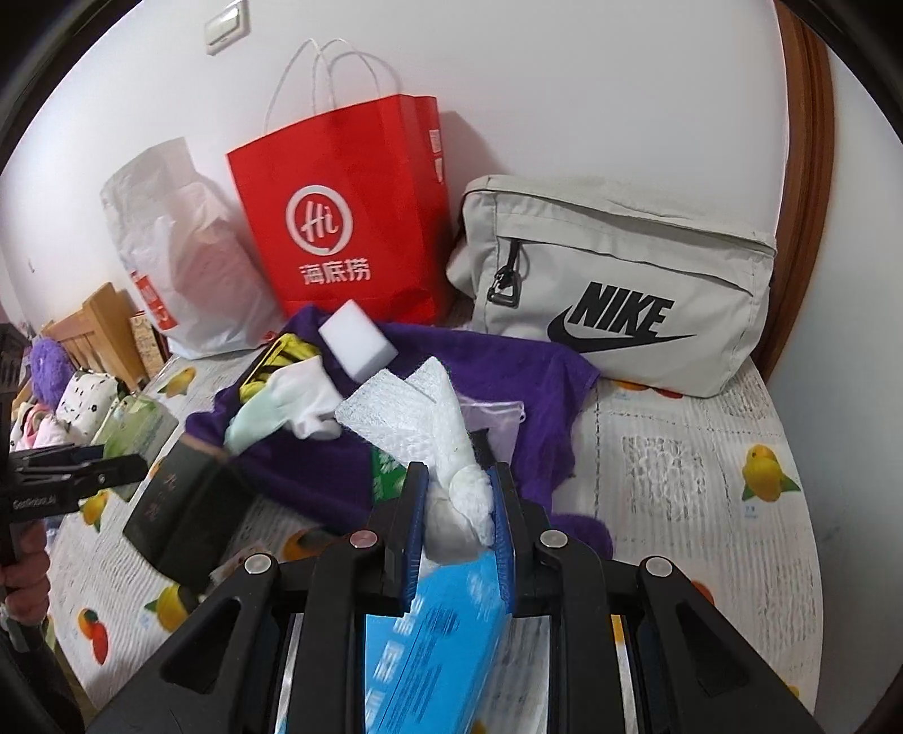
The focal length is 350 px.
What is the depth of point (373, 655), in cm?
12.9
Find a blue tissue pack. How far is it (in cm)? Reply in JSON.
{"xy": [428, 661], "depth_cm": 12.7}
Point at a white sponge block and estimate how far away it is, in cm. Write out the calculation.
Pixel: (353, 337)
Edges: (336, 359), (375, 326)
Size in pixels = sqrt((375 - 336)^2 + (359 - 326)^2) = 51 px
Physical size: about 5.3 cm
Distance = focal length * physical size / size in pixels = 350 * 5.3 / 51 = 36.4 cm
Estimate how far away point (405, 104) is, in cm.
24.7
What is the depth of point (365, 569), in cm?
7.2
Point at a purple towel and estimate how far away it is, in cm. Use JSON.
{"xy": [324, 480], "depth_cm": 27.1}
